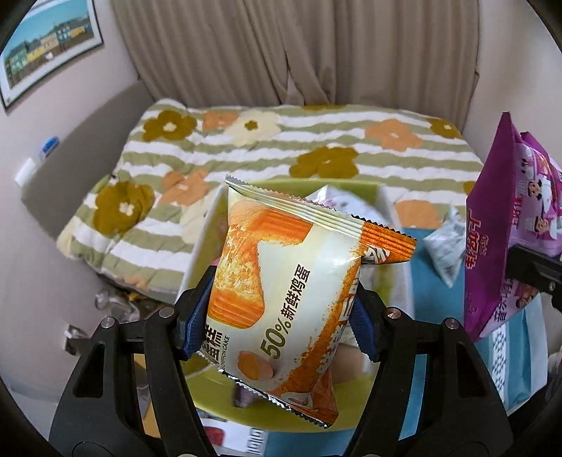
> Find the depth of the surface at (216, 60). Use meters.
0.995
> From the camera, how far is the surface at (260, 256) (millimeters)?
79
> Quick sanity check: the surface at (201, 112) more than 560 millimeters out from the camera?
yes
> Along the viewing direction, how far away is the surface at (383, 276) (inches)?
9.9
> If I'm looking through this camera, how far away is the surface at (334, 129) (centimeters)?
96.0
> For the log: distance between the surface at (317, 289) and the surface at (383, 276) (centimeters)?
22.2
